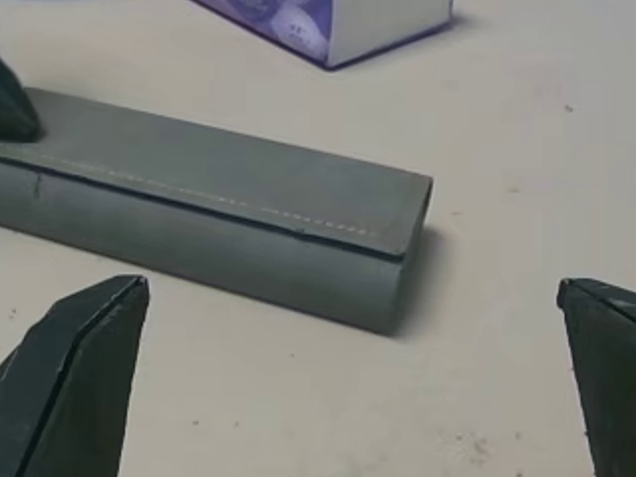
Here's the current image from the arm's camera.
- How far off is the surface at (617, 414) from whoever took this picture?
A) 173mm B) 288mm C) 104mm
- C
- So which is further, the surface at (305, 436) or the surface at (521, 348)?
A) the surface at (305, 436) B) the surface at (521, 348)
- B
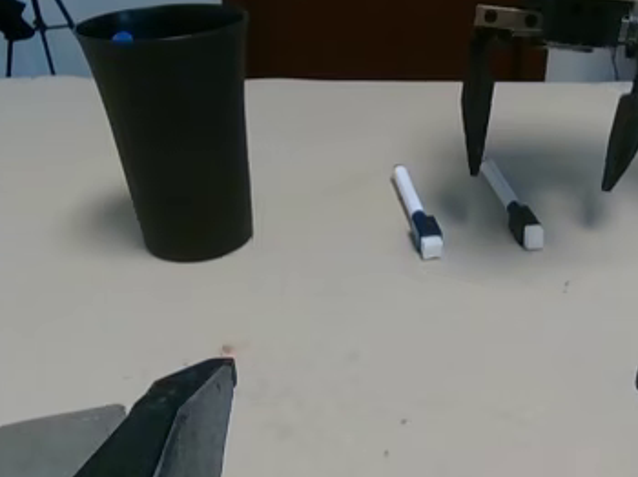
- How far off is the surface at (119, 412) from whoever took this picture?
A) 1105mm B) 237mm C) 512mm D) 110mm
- B
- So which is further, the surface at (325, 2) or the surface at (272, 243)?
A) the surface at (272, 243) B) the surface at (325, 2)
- B
